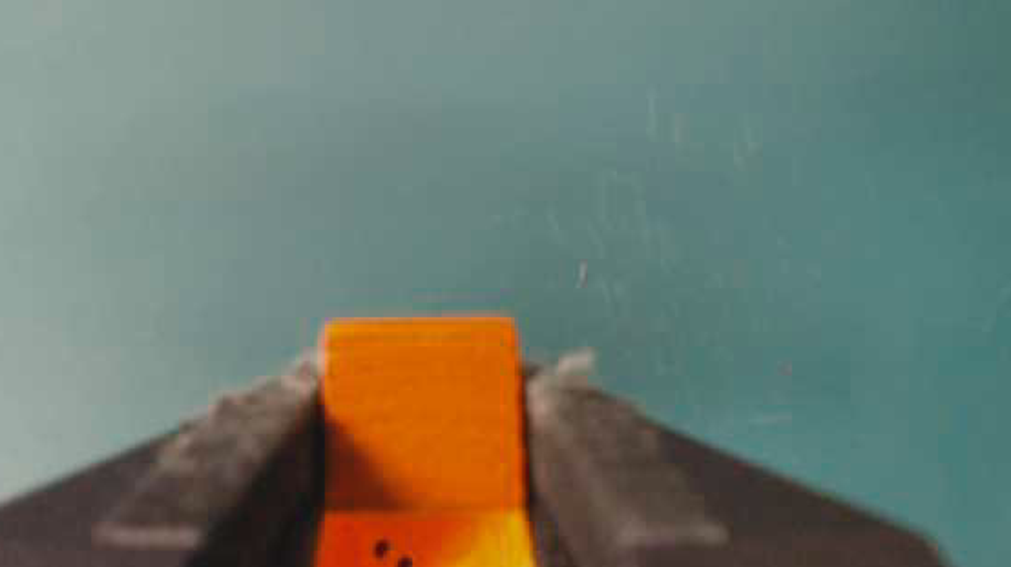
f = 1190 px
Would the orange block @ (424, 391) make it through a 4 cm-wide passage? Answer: yep
